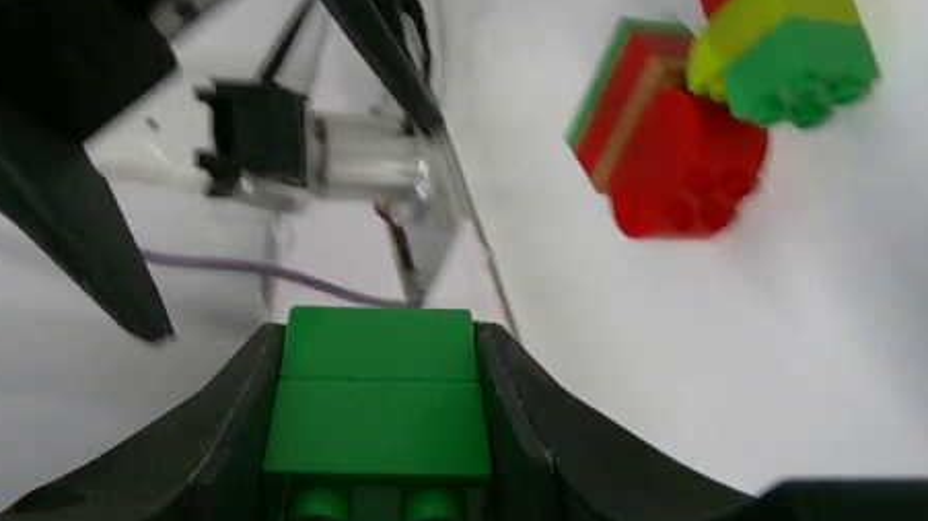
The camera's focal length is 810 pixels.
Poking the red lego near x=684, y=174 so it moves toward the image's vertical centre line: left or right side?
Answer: Right
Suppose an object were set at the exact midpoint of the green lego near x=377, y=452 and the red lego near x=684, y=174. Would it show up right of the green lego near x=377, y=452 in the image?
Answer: Yes
